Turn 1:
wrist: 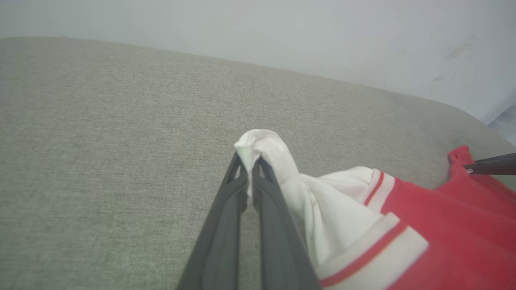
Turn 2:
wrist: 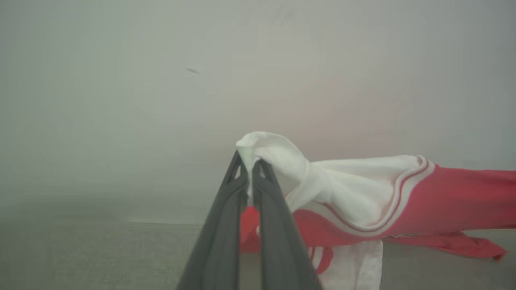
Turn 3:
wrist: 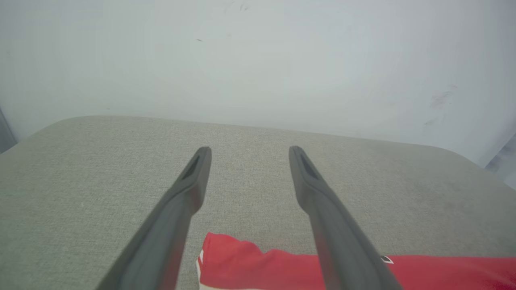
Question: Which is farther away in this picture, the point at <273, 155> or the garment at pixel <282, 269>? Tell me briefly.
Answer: It would be the point at <273, 155>.

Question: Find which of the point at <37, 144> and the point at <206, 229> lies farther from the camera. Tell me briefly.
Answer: The point at <37, 144> sits farther back.

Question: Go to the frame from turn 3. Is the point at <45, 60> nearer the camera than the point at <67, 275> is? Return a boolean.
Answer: false

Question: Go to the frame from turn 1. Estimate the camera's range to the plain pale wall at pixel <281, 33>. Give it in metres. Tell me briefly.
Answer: I'd say 0.51 m.

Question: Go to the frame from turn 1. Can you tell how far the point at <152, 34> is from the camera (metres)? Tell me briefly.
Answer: I'd estimate 0.48 m.

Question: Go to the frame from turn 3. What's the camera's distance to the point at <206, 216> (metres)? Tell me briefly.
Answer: Roughly 0.24 m.

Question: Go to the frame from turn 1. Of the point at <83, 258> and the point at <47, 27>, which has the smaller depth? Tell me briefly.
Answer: The point at <83, 258> is closest.

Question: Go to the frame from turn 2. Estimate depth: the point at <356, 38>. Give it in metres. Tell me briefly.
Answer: 0.27 m or so.

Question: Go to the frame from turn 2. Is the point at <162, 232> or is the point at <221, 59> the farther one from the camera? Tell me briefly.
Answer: The point at <221, 59> is farther.

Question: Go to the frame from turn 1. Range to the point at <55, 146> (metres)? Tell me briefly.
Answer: 0.15 m.

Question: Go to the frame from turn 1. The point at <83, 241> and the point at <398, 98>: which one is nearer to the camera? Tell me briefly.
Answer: The point at <83, 241> is closest.

